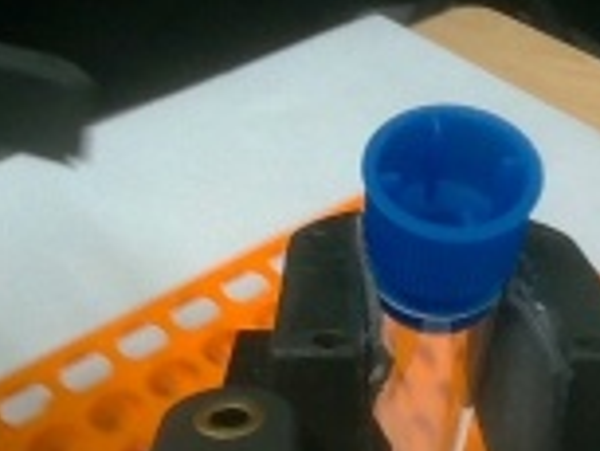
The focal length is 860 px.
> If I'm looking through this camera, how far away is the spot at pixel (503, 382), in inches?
3.3 in
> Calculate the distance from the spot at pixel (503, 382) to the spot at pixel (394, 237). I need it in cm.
2.1 cm
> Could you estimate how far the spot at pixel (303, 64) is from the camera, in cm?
55.8 cm
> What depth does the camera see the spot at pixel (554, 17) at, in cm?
158.2 cm
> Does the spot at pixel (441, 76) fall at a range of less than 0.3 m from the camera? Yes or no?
no
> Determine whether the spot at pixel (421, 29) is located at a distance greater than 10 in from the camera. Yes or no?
yes
